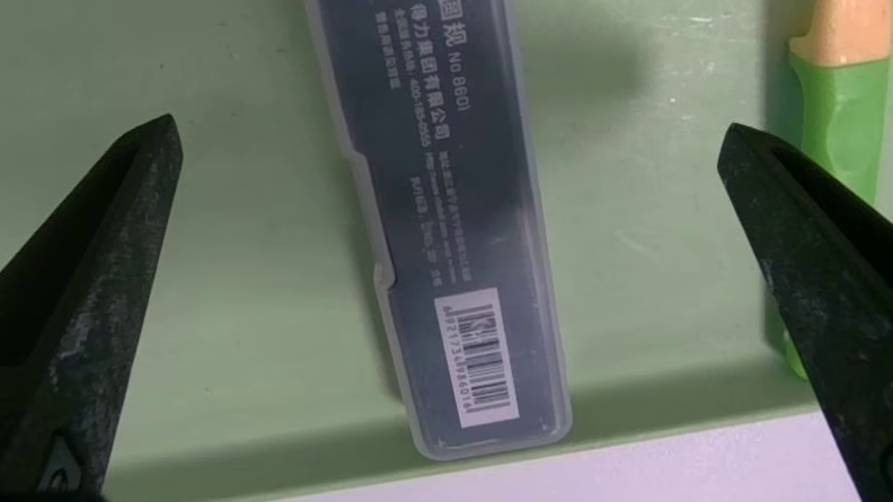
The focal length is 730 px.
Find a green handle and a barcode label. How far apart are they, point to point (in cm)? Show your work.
Green handle: at (847, 89), depth ≈ 13.3 cm
Barcode label: at (470, 317), depth ≈ 14.8 cm
Gap in the image plane ≈ 8.2 cm
Depth gap = 14.8 - 13.3 = 1.5 cm
Distance = √(gap in the image plane² + depth gap²) = √(8.2² + 1.5²) = 8.3 cm
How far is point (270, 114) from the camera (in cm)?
14.7
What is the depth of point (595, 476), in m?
0.187
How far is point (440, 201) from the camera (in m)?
0.138
